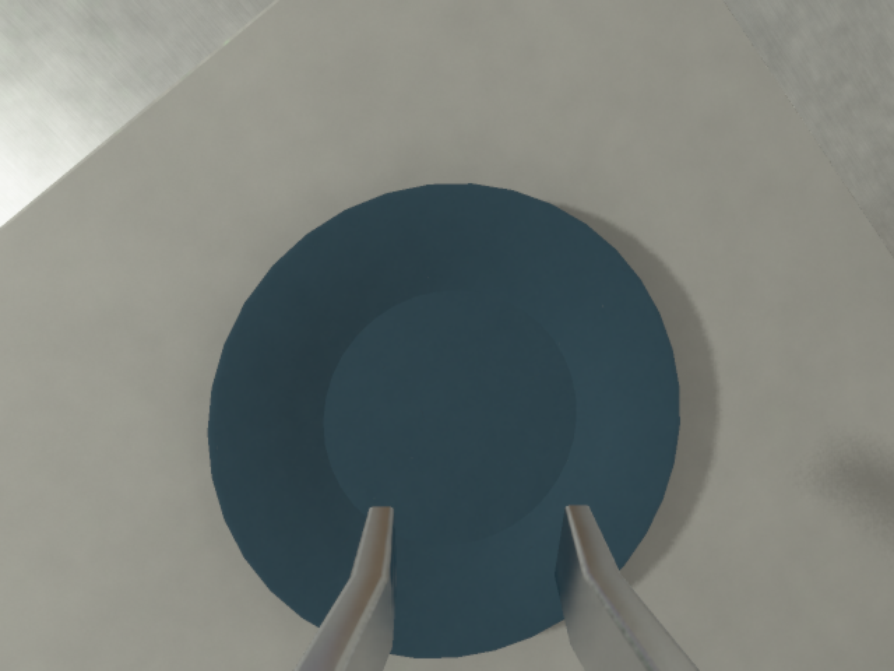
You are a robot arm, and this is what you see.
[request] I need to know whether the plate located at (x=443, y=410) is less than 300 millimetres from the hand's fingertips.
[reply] yes
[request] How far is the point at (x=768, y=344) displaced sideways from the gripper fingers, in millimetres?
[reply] right: 171
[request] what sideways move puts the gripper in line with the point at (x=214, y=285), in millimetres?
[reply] left: 105
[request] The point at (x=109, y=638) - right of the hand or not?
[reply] no
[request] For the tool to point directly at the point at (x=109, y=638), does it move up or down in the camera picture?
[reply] down
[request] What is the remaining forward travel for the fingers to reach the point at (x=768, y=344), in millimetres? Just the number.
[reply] 174
